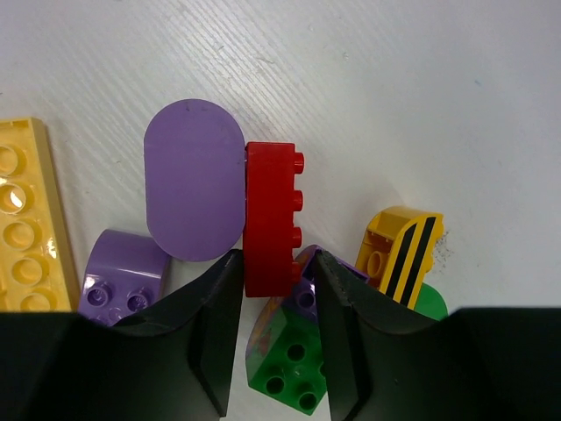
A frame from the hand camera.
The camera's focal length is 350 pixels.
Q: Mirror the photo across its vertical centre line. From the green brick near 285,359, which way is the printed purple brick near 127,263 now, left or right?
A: right
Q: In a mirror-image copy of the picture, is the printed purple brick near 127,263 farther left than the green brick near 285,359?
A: no
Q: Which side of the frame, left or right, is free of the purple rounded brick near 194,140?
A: right
